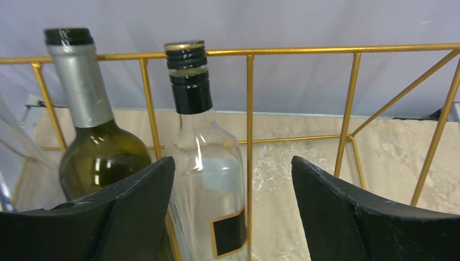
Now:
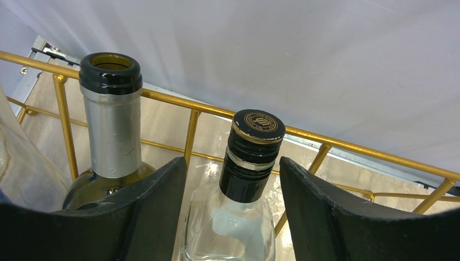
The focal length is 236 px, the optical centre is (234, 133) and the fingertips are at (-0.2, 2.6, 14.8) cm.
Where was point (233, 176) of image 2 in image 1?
[175, 88]
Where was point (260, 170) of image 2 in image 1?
[195, 75]
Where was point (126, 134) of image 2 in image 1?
[91, 84]
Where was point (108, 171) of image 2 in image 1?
[85, 120]
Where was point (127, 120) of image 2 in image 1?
[88, 69]
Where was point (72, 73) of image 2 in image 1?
[46, 58]
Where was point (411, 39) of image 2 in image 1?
out of view
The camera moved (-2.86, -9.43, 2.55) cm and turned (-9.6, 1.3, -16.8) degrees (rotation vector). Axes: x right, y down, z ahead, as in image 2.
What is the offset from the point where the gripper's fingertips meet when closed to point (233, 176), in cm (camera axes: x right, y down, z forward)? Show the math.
In image 1: (175, 88)
Lens distortion: small
With the camera's turn undone = (175, 88) rotated by (9.6, -1.3, 16.8) degrees = (188, 28)
Shift in y = 28 − 176 = -148 px
Pixels from centre = 28 − 133 = -105 px
Depth = (focal length × move down − pixels from centre × move ahead) / shift = (236 × (-9.43) − (-105) × 2.55) / (-148) = (-2225.48 − (-267.75)) / (-148) = -1957.73 / (-148) = 13.2 cm
Right of the camera = (x − centre x) × depth / focal length = (233 − 234) × 13.2 / 236 = -0.1 cm
Down from the camera = (y − centre y) × depth / focal length = (176 − 133) × 13.2 / 236 = 2.4 cm
From the fingertips = (right, down, depth) − fingertips = (-0.1, 2.4, 13.2) − (-0.2, 2.6, 14.8) = (0.1, -0.2, -1.6) cm
If I closed now, would that point be between the fingertips? maybe
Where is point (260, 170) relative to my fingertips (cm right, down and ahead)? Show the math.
In image 1: (195, 75)
Lens distortion: small
With the camera's turn undone = (195, 75) rotated by (9.6, -1.3, 16.8) degrees = (213, 21)
Shift in y = 21 − 170 = -149 px
Pixels from centre = 21 − 133 = -112 px
Depth = (focal length × move down − pixels from centre × move ahead) / shift = (236 × (-9.43) − (-112) × 2.55) / (-149) = (-2225.48 − (-285.6)) / (-149) = -1939.88 / (-149) = 13.0 cm
Right of the camera = (x − centre x) × depth / focal length = (260 − 234) × 13.0 / 236 = 1.4 cm
Down from the camera = (y − centre y) × depth / focal length = (170 − 133) × 13.0 / 236 = 2.0 cm
From the fingertips = (right, down, depth) − fingertips = (1.4, 2.0, 13.0) − (-0.2, 2.6, 14.8) = (1.6, -0.6, -1.8) cm
If I closed now, would that point be between the fingertips? maybe
